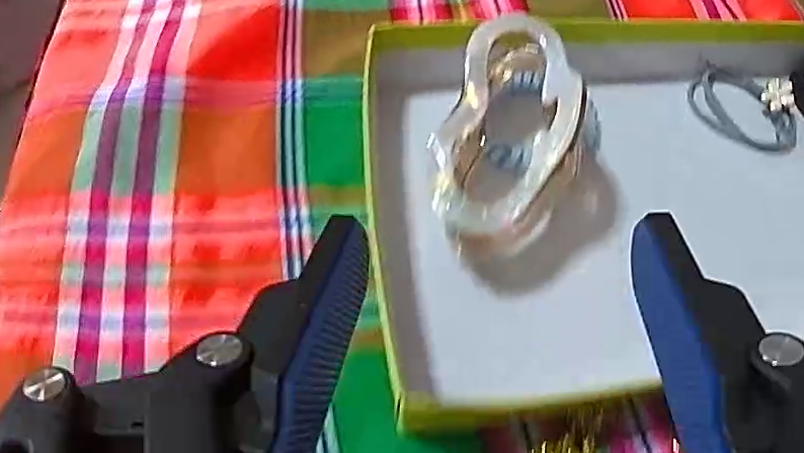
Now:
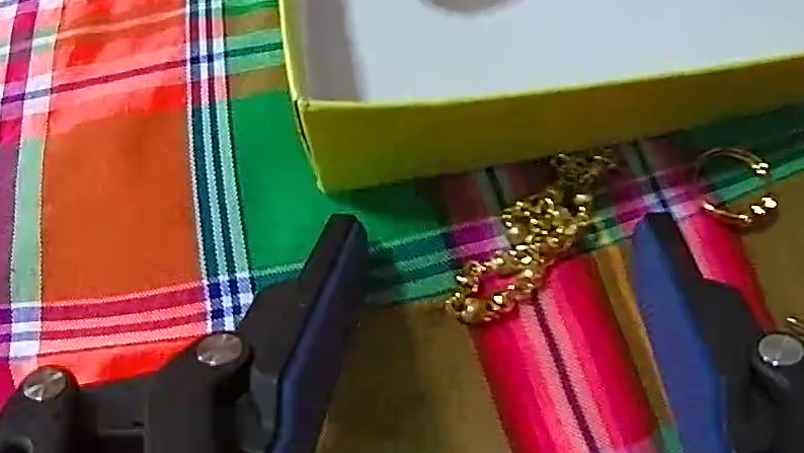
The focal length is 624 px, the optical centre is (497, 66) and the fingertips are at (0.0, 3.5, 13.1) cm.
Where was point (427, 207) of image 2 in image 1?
[476, 445]
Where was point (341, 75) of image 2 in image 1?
[415, 347]
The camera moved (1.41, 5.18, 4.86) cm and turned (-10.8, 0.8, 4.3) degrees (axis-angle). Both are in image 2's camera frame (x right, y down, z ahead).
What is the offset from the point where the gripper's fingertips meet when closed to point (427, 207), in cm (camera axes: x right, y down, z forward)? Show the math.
In image 1: (476, 445)
Lens distortion: too large to triangulate
Estimated depth ≈ 13.3 cm
Right of the camera = (x - centre x) × depth / focal length = (427 - 497) × 13.3 / 624 = -1.5 cm
Down from the camera = (y - centre y) × depth / focal length = (207 - 66) × 13.3 / 624 = 3.0 cm
Offset = (right, down, depth) - fingertips = (-1.5, 3.0, 13.3) - (0.0, 3.5, 13.1) = (-1.5, -0.5, 0.2) cm
Between the fingers? yes
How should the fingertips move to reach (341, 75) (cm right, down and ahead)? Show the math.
In image 1: (415, 347)
Lens distortion: too large to triangulate
Estimated depth ≈ 14.8 cm
Right of the camera = (x - centre x) × depth / focal length = (341 - 497) × 14.8 / 624 = -3.7 cm
Down from the camera = (y - centre y) × depth / focal length = (75 - 66) × 14.8 / 624 = 0.2 cm
Offset = (right, down, depth) - fingertips = (-3.7, 0.2, 14.8) - (0.0, 3.5, 13.1) = (-3.7, -3.3, 1.7) cm
Between the fingers? no
